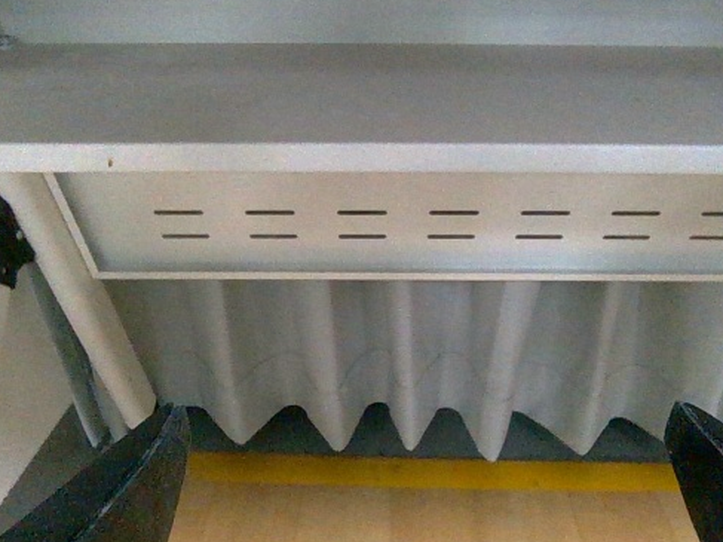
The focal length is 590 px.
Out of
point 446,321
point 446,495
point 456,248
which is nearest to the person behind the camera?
point 456,248

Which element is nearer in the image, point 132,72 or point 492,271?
point 132,72

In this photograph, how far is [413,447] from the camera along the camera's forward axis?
757mm

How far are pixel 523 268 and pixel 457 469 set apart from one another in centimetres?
33.3

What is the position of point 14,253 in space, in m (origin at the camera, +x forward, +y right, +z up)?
(0.492, -0.289, 0.015)

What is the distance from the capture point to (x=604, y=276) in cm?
57.9

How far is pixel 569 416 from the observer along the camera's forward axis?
74.4 centimetres

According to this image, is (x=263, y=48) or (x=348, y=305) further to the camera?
(x=348, y=305)

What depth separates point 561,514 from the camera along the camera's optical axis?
2.373ft

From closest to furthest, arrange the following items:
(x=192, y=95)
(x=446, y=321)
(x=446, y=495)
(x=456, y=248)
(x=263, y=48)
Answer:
(x=192, y=95), (x=263, y=48), (x=456, y=248), (x=446, y=321), (x=446, y=495)

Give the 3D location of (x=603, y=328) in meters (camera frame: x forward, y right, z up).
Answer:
(0.645, 0.265, -0.064)

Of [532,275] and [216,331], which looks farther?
[216,331]

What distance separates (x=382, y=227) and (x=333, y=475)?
0.392 meters

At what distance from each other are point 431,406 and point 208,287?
1.041 feet

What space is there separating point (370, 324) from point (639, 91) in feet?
1.284

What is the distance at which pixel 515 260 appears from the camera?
57.2cm

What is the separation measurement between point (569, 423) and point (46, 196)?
637 millimetres

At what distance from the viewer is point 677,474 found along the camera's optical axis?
9.6 centimetres

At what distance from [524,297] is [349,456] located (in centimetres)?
34.0

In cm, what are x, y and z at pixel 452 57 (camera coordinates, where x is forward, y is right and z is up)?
(50.6, 7.7, 18.2)

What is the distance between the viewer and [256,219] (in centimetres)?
51.0

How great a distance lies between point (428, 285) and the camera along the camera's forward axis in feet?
2.043

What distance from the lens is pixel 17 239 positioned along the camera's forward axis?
0.492 meters
